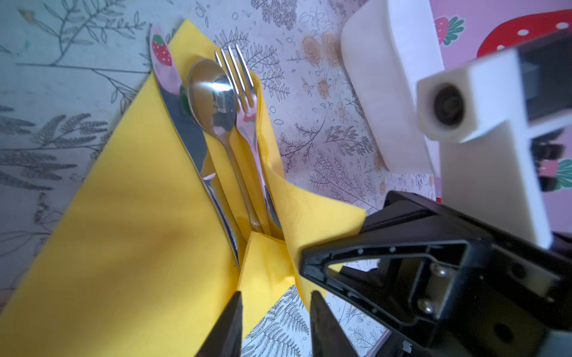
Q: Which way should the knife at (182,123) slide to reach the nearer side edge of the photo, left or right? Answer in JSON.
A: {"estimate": "left"}
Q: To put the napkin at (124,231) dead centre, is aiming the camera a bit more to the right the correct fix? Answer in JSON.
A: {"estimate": "no"}
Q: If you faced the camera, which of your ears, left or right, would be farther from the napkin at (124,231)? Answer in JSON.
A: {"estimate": "left"}
